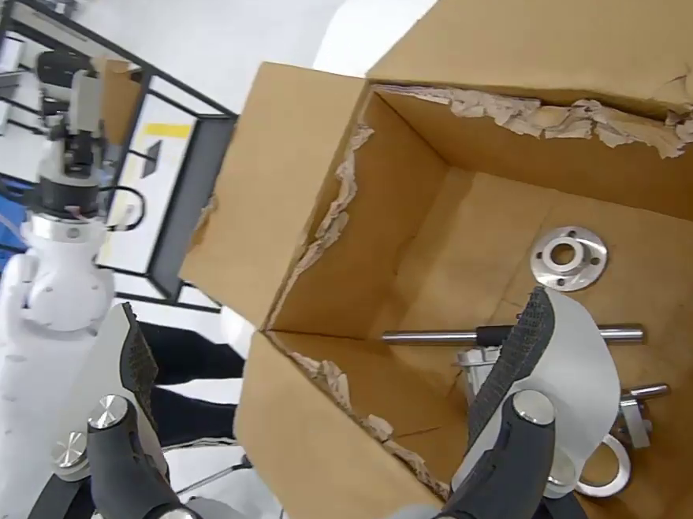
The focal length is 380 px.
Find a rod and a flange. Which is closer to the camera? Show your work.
Rod: pixel (426, 335), depth ≈ 39.0 cm
Flange: pixel (567, 257), depth ≈ 32.4 cm
Depths: 32.4 < 39.0
Closer to the camera: flange
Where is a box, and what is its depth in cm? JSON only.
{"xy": [631, 84], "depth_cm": 18.0}
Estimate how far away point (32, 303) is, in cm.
38.5
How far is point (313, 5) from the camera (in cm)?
180.3
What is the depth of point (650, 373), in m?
0.269
